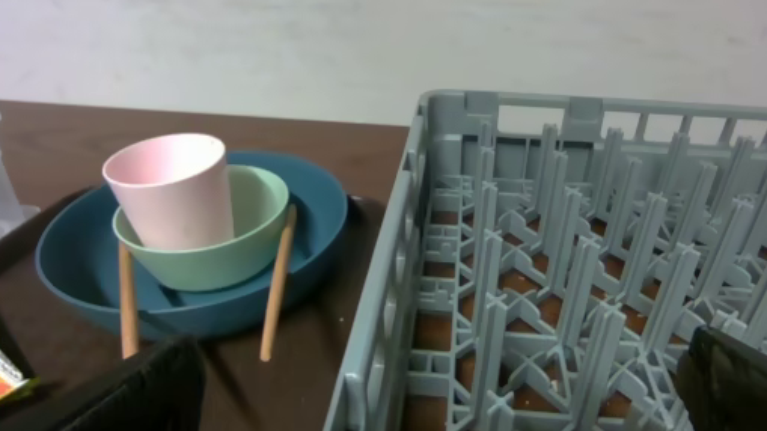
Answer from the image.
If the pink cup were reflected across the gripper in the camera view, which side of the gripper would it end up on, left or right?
right
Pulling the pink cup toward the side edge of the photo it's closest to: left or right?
left
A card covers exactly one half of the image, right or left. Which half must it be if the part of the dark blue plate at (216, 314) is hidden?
left
